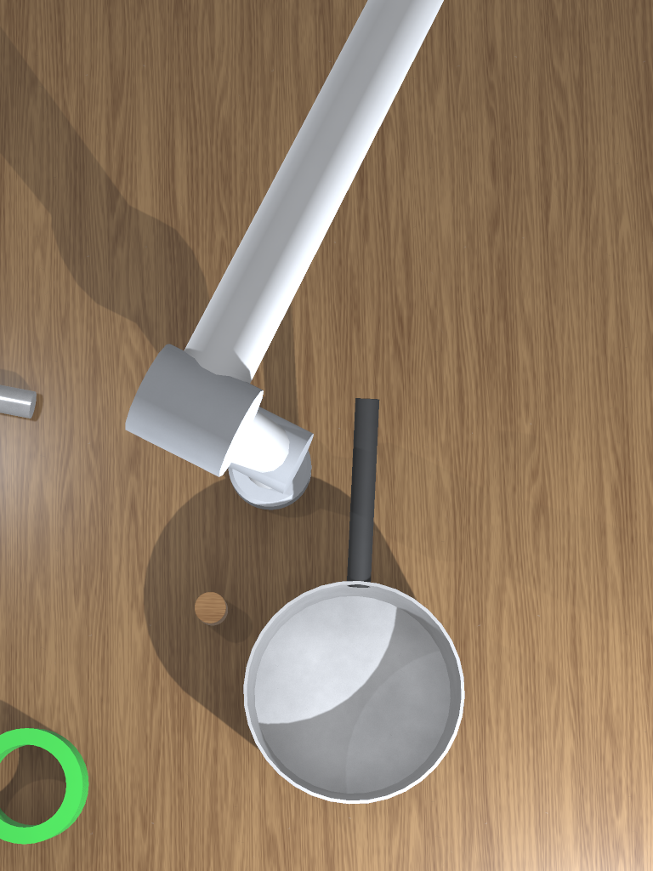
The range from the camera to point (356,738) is 6.2 feet.
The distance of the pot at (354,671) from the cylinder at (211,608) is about 0.5 feet.
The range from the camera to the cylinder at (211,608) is 6.1 feet.
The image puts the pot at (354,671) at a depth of 6.2 feet.
